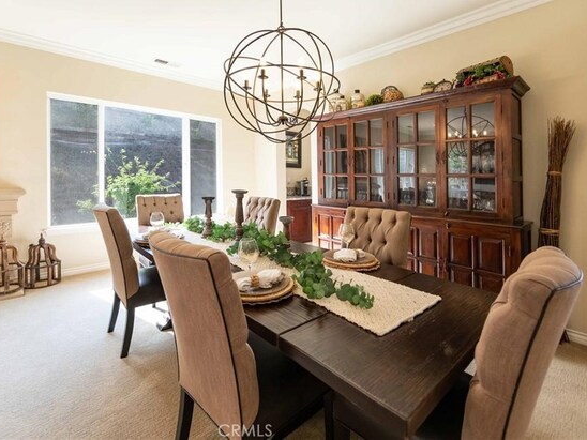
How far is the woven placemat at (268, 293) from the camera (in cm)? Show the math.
Edge pixels: (241, 301), (294, 282)
True size ≈ 23.8 cm
Size in pixels = √((294 − 241)² + (301 − 282)²) = 56 px
Focal length ≈ 320 px
Distance from the camera = focal length × true size / size in pixels = 320 × 23.8 / 56 = 136.0 cm
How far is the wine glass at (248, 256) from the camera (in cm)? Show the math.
Edge pixels: (253, 238), (249, 275)
True size ≈ 19.2 cm
Size in pixels = √((253 − 249)² + (275 − 238)²) = 37 px
Distance from the camera = focal length × true size / size in pixels = 320 × 19.2 / 37 = 166.1 cm
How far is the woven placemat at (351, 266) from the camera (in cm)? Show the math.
Edge pixels: (324, 263), (380, 263)
True size ≈ 32.0 cm
Size in pixels = 380 − 324 = 56 px
Distance from the camera = focal length × true size / size in pixels = 320 × 32.0 / 56 = 182.9 cm
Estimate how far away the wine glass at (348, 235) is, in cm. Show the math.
Edge pixels: (347, 222), (347, 248)
True size ≈ 15.4 cm
Size in pixels = 248 − 222 = 26 px
Distance from the camera = focal length × true size / size in pixels = 320 × 15.4 / 26 = 189.5 cm
